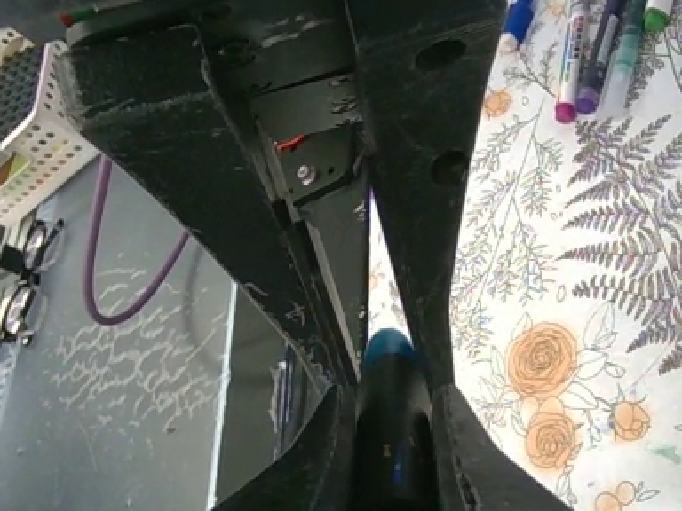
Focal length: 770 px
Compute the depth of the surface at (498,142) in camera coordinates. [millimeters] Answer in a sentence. From where the picture was taken, the surface at (498,142) is about 458 mm away.
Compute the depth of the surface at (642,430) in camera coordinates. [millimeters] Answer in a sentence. From where the picture was taken, the surface at (642,430) is about 323 mm away.
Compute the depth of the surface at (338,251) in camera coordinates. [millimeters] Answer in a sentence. From where the picture was taken, the surface at (338,251) is about 517 mm away.
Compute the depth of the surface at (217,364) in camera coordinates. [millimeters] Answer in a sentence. From where the picture was taken, the surface at (217,364) is about 551 mm away.
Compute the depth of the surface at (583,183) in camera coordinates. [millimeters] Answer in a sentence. From where the picture was taken, the surface at (583,183) is about 401 mm away.
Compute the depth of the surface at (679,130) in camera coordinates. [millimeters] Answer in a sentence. From where the picture was taken, the surface at (679,130) is about 374 mm away.
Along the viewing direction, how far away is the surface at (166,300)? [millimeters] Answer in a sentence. Along the camera's viewing axis, the surface at (166,300) is 637 mm out.
